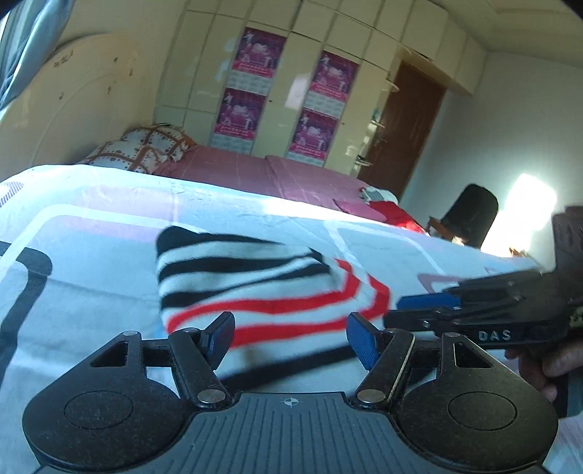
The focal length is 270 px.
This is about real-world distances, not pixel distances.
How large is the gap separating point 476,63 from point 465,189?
1.782 metres

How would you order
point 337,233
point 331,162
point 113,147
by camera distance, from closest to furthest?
point 337,233, point 113,147, point 331,162

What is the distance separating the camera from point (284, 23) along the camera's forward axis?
6.020ft

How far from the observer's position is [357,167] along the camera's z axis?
310.8 centimetres

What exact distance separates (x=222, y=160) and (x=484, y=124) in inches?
120.34

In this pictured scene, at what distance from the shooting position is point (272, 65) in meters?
2.075

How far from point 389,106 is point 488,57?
5.668 feet

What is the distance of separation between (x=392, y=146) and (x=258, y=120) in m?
1.856

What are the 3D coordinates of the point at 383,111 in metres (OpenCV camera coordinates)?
(1.095, -1.739, 2.926)

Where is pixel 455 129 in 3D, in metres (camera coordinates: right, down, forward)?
(2.115, -1.618, 2.891)

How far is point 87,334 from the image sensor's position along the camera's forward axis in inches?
8.00

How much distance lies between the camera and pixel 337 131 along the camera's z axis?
2.575 metres

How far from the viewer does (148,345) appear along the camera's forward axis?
85 millimetres

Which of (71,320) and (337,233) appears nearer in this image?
(71,320)

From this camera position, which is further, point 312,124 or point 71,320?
point 312,124

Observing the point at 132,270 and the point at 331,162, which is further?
the point at 331,162

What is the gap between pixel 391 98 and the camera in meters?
2.837

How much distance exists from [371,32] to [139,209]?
2.796 m

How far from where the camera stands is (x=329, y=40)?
6.524ft

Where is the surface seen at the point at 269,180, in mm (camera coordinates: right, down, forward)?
(-144, -430, 1592)

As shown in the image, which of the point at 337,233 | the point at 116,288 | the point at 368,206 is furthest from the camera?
the point at 368,206

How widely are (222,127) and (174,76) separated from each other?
708 mm

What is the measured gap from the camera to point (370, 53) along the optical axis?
2111 mm
